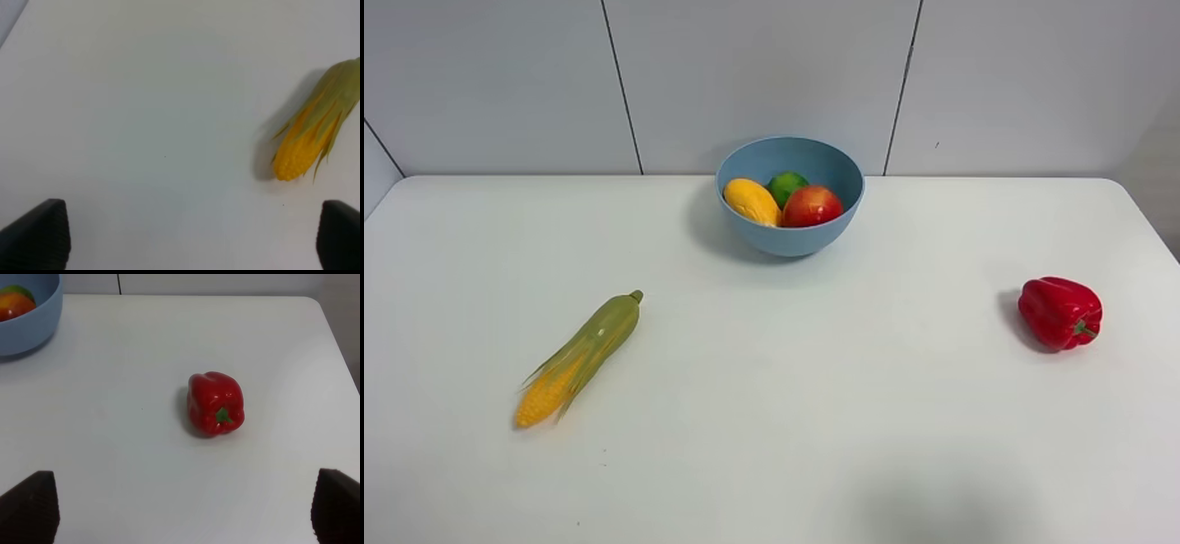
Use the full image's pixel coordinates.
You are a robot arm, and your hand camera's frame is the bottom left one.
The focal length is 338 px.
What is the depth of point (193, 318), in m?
0.621
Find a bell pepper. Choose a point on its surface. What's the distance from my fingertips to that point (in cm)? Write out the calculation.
Where the fingertips would meet: at (191, 498), depth ≈ 12.0 cm
Bell pepper: at (216, 411), depth ≈ 42.5 cm
Ahead = object depth − fingertip depth = 42.5 − 12.0 = 30.5 cm
Right of the fingertips ≈ 4.3 cm
Down from the fingertips ≈ -3.0 cm
Straight-line distance = √(ahead² + right² + down²) = √(30.5² + 4.3² + (-3.0)²) = 30.9 cm
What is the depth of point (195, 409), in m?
0.435
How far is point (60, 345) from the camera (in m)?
0.577
